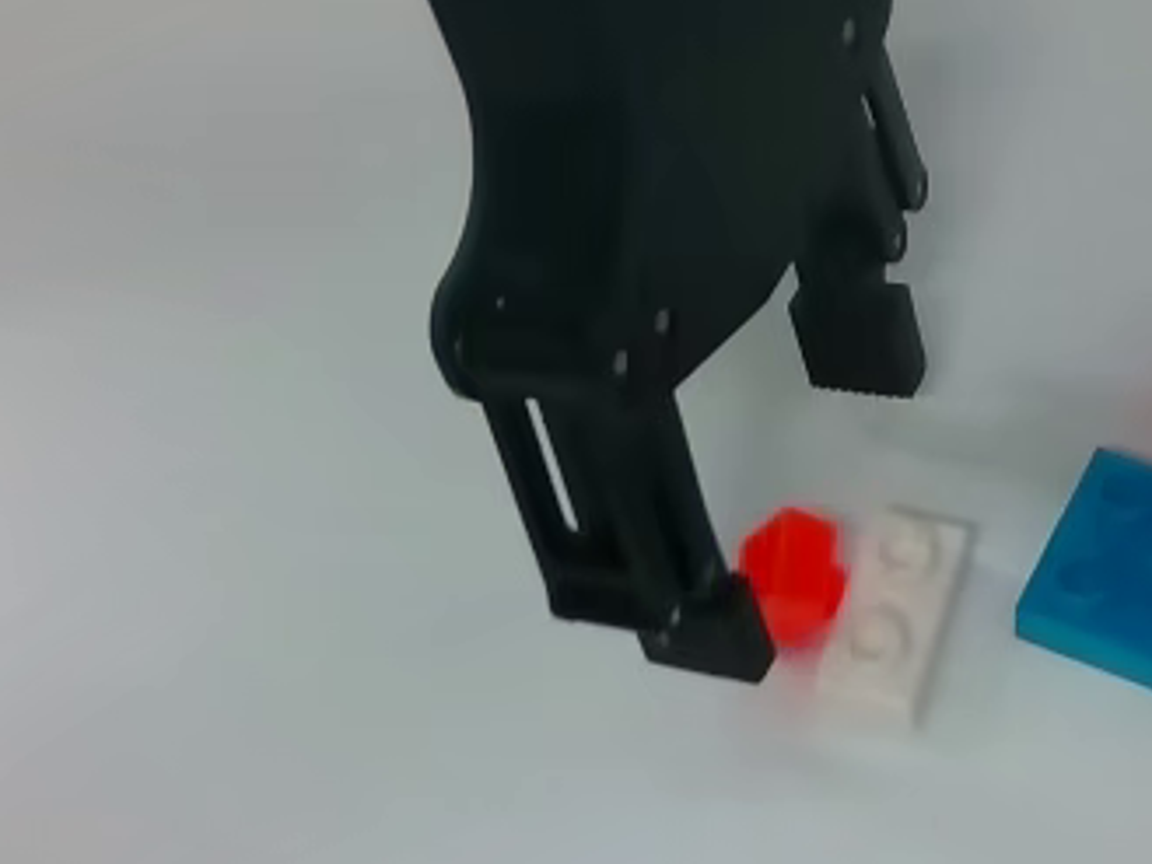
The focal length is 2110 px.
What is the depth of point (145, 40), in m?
0.415
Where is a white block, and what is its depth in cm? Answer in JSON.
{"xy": [877, 666], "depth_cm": 31.8}
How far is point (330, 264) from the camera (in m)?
0.381
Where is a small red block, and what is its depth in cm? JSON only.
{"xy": [789, 561], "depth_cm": 32.4}
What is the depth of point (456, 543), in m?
0.348
